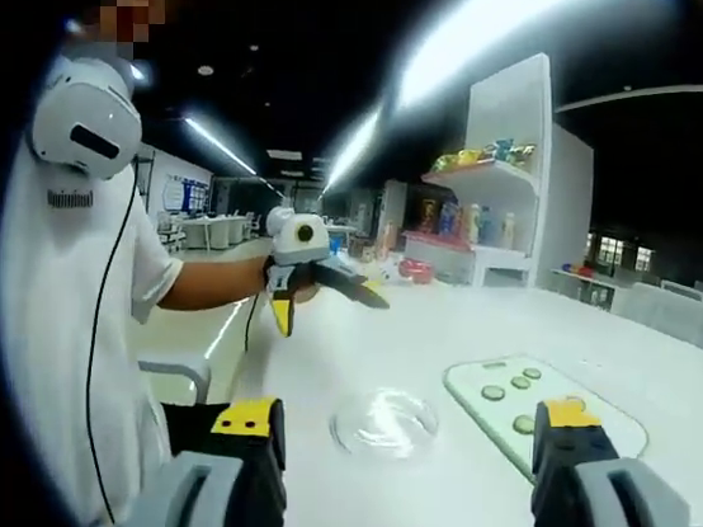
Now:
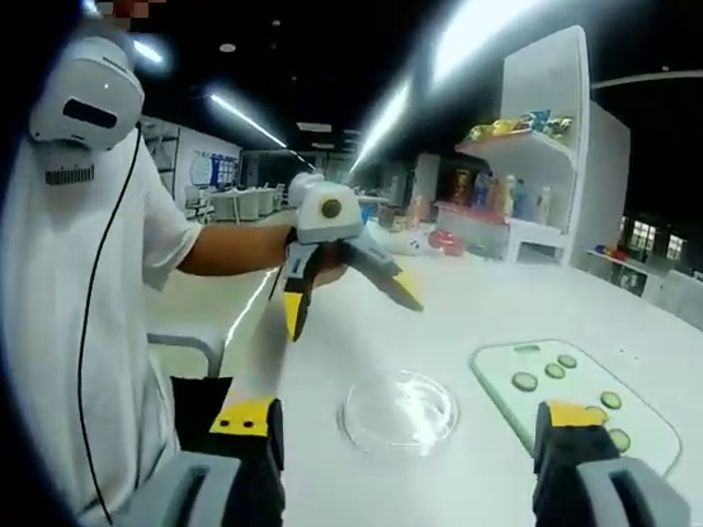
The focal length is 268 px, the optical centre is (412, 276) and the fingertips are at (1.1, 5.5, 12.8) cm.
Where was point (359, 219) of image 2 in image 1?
[329, 245]
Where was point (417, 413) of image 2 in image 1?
[398, 424]
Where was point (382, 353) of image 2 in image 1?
[362, 372]
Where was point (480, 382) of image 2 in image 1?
[452, 395]
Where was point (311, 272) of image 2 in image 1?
[292, 287]
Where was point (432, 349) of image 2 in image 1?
[407, 368]
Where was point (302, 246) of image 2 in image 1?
[281, 268]
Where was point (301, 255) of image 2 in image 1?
[282, 275]
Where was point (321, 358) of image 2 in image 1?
[307, 377]
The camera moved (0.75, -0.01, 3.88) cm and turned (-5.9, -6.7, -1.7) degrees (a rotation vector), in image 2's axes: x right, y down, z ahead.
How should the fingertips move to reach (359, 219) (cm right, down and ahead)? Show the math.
Same point in image 1: (329, 245)
Lens distortion: small
With the camera's turn undone = (329, 245) rotated by (5.9, 6.7, 1.7) degrees = (363, 216)
Shift in x = 363 − 359 = 4 px, too small to triangulate
Estimated depth ≈ 30.4 cm
Right of the camera ≈ -6.2 cm
Down from the camera ≈ -6.7 cm
Offset = (right, down, depth) − fingertips = (-6.2, -6.7, 30.4) − (1.1, 5.5, 12.8) = (-7.3, -12.2, 17.6) cm
Is that point where the fingertips would close? no
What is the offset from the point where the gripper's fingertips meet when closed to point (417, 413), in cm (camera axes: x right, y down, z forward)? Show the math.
Same point in image 1: (398, 424)
Lens distortion: too large to triangulate
Estimated depth ≈ 23.0 cm
Right of the camera ≈ 0.4 cm
Down from the camera ≈ 13.0 cm
Offset = (right, down, depth) − fingertips = (0.4, 13.0, 23.0) − (1.1, 5.5, 12.8) = (-0.7, 7.5, 10.2) cm
Is that point where the fingertips would close? no
